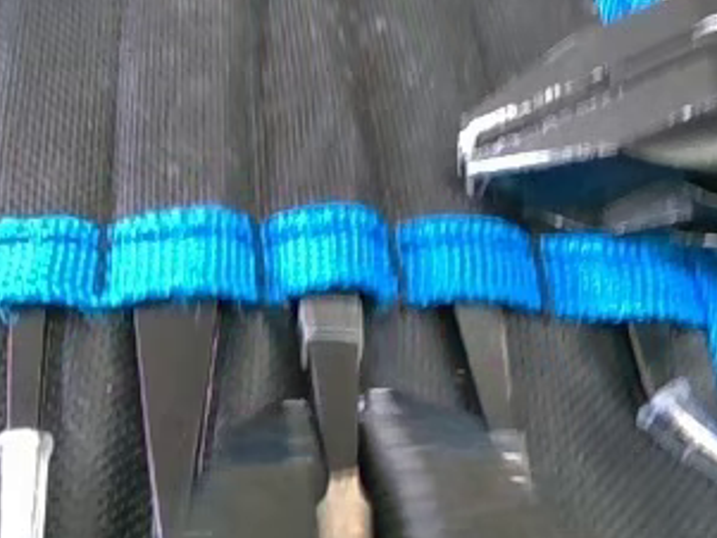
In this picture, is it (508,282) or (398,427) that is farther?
(508,282)

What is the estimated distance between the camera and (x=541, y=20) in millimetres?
153

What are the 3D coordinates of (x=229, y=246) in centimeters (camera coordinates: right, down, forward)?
(-1.5, -0.3, 10.9)

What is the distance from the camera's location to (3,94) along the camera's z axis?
0.400ft

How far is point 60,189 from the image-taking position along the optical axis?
0.113m

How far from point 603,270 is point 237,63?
55 millimetres

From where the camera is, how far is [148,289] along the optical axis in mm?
104

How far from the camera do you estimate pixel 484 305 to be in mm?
115

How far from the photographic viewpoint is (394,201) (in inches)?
4.85

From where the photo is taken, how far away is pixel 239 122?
0.403 feet

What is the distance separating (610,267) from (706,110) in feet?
0.073

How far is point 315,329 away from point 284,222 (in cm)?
1.6

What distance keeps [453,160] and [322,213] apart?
23 mm

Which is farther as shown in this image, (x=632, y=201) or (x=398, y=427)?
(x=632, y=201)

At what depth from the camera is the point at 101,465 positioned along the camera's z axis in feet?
0.311

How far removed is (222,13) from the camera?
5.29 inches

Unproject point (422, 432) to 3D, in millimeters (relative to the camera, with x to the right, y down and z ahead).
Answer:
(6, 14, 83)

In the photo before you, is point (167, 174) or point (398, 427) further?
point (167, 174)

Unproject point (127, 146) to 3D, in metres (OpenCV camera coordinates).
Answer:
(-0.029, -0.015, 0.118)

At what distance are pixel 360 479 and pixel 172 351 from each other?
2.7 cm

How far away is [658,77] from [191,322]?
0.061 metres
